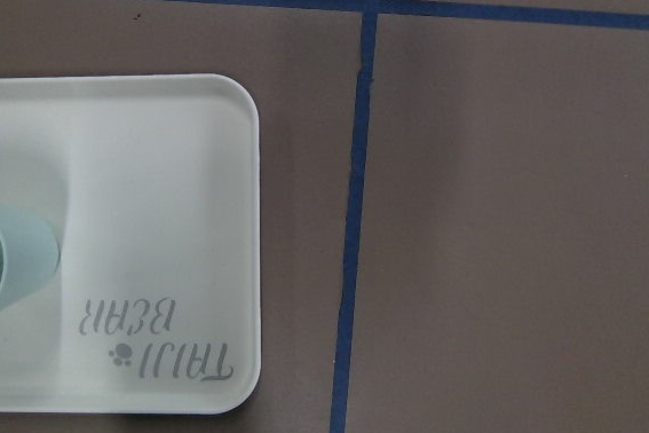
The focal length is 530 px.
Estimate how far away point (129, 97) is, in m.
0.360
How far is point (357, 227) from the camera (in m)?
0.353
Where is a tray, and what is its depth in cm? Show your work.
Position in the image: (139, 167)
Edges: (88, 77), (88, 411)
Size in the image = 411 − 77 = 334 px
True size ≈ 22.4 cm
Distance from the camera = focal length × true size / size in the image = 530 × 22.4 / 334 = 35.5 cm
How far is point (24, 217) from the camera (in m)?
0.340
